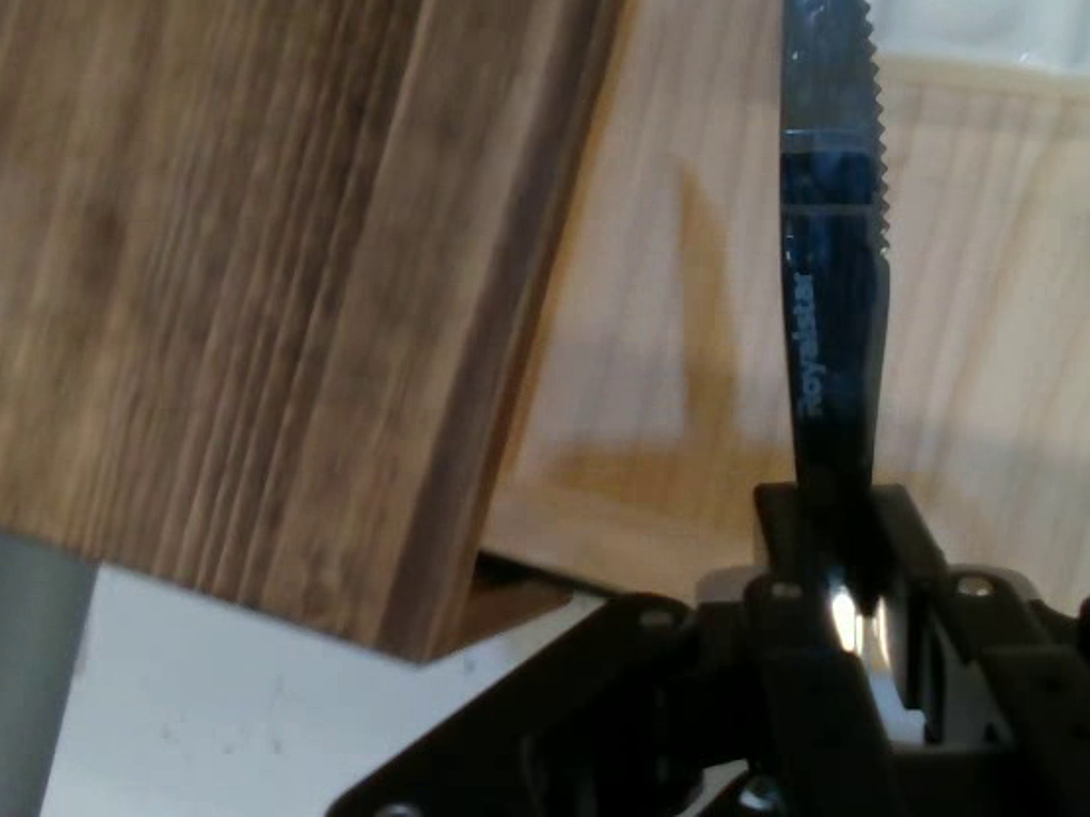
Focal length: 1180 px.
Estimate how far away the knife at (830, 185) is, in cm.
16.2
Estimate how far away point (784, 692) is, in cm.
10.9
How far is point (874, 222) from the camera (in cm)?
17.0
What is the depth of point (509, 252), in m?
0.309
